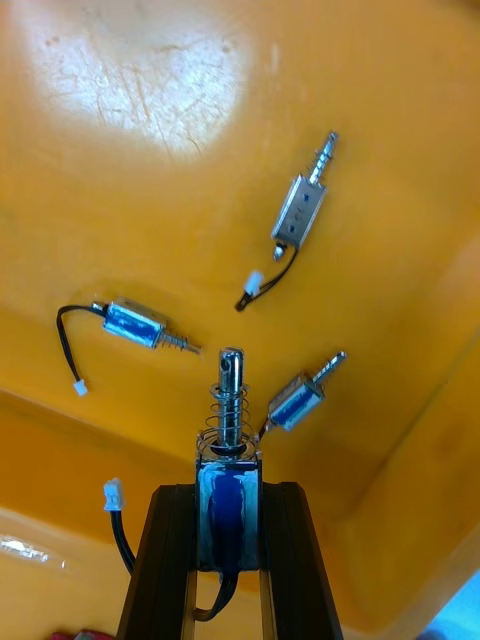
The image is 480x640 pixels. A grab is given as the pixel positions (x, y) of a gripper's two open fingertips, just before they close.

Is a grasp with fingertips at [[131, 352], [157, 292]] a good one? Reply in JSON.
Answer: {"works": true}

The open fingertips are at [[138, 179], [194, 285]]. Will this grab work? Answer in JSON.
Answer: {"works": false, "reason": "misses"}

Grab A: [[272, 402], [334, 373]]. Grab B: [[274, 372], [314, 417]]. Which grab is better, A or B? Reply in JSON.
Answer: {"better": "B", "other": "too_narrow"}

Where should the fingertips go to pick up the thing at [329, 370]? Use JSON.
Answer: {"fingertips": [[277, 368], [327, 407]]}

